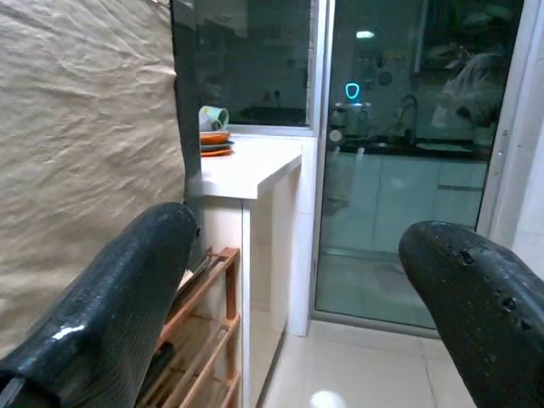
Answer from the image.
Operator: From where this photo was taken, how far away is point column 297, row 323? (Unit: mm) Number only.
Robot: 1236
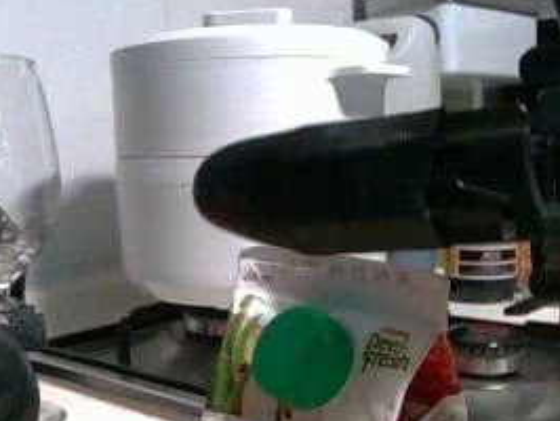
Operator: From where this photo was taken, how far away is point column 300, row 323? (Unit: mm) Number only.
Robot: 234
